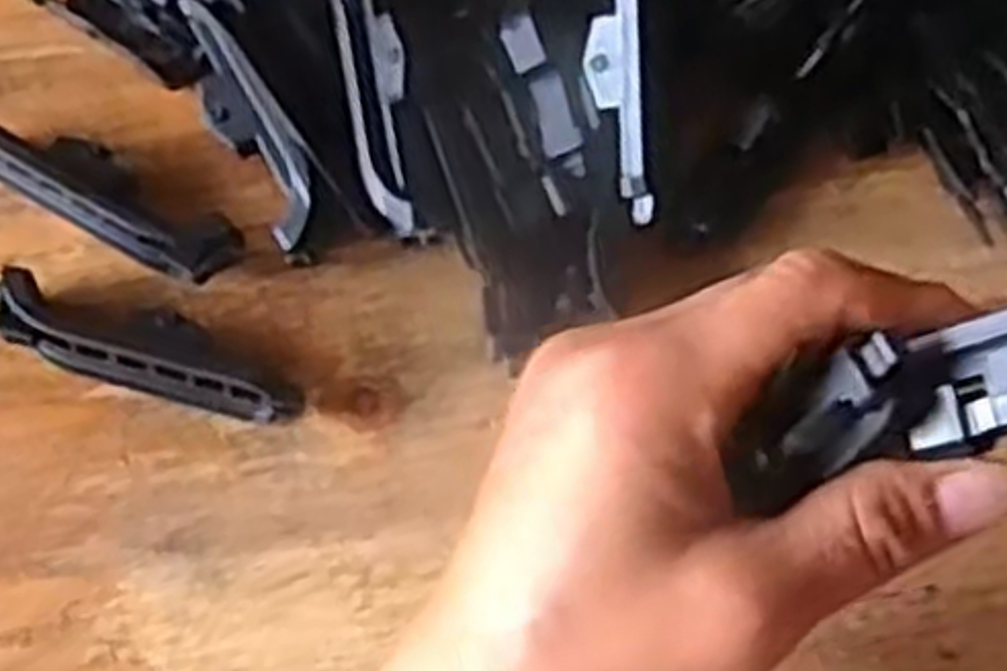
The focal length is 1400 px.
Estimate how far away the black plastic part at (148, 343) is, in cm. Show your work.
Opposite edges: (0, 304), (300, 394)
Real size ≈ 7.5 cm
Size in pixels = √((300 − 0)² + (394 − 304)²) = 313 px
Depth = focal length × real size / size in pixels = 1400 × 7.5 / 313 = 33.5 cm
